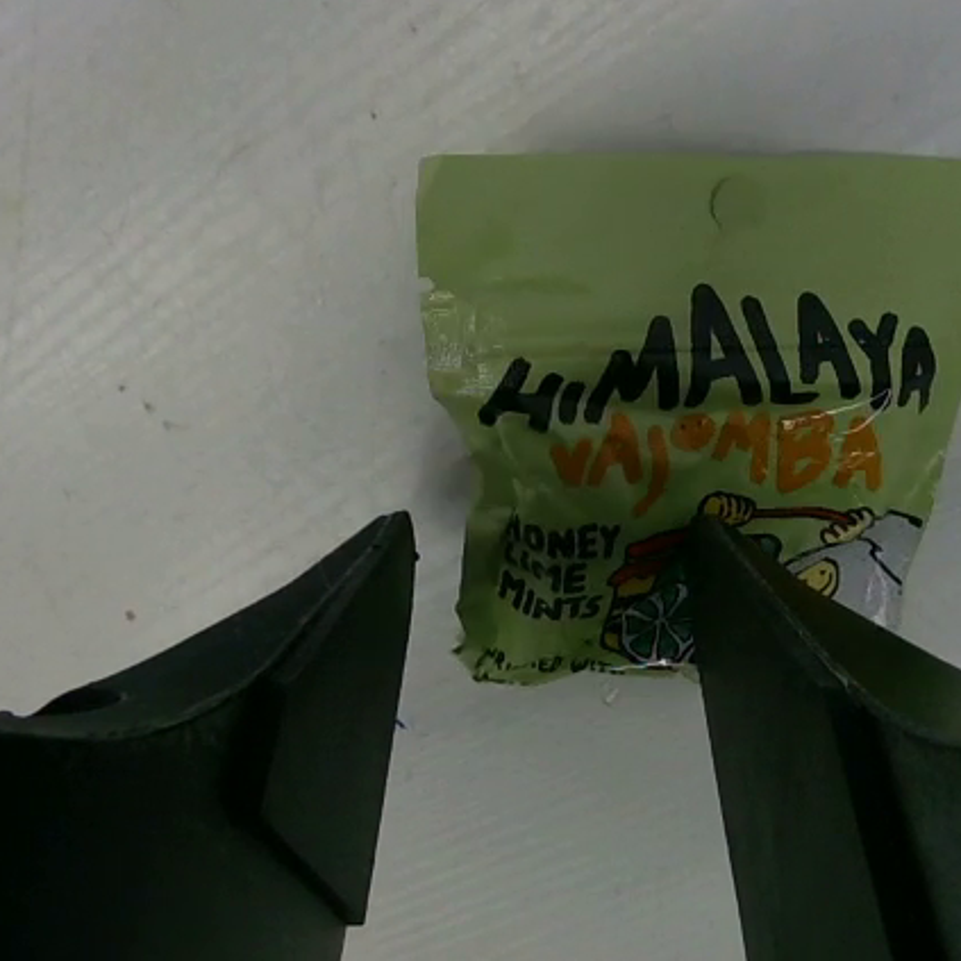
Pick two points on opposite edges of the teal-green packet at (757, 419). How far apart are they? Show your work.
Real span ≈ 7.2 cm
Endpoints: (453, 419), (953, 419)
Span in the image = 953 - 453 = 500 px
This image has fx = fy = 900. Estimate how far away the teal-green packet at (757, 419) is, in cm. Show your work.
Depth = focal length × real span / span in the image = 900 × 7.2 / 500 = 13.0 cm
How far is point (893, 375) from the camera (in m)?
0.125
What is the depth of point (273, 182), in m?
0.141
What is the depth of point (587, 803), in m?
0.180
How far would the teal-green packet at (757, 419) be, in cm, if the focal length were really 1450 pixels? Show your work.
Depth = focal length × real span / span in the image = 1450 × 7.2 / 500 = 20.9 cm
